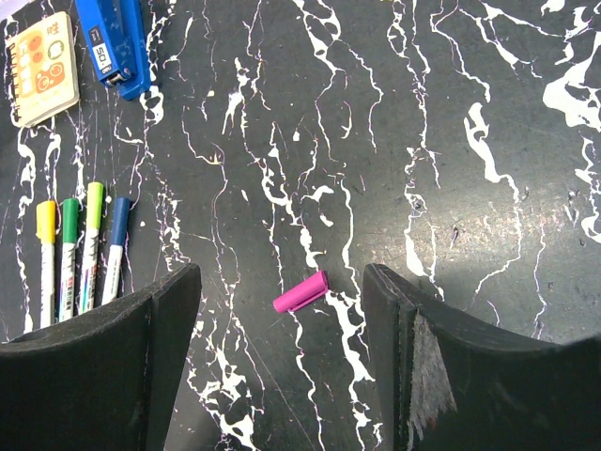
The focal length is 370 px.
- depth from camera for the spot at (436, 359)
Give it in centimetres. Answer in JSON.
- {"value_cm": 7.5}
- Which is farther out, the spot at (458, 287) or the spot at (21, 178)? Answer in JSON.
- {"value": "spot at (21, 178)"}
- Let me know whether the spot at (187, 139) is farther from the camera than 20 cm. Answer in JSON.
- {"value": true}
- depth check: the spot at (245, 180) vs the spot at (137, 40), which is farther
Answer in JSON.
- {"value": "spot at (137, 40)"}
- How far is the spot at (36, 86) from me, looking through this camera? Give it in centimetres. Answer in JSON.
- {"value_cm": 37.4}
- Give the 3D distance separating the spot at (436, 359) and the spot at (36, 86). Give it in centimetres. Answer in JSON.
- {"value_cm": 45.6}
